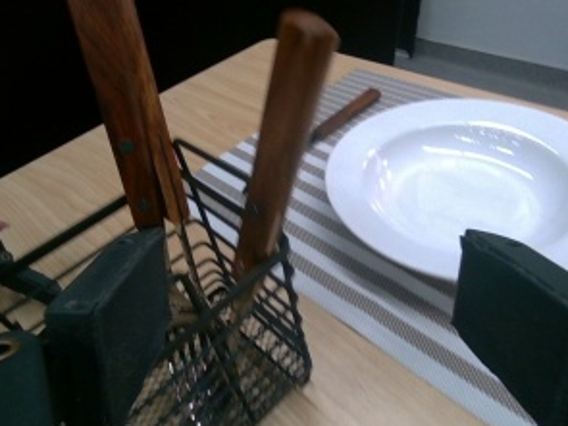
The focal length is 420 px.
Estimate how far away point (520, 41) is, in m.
1.597
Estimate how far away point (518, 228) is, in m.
0.297
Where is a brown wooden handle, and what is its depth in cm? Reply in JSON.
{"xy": [106, 20], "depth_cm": 15.3}
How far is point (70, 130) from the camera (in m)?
1.115
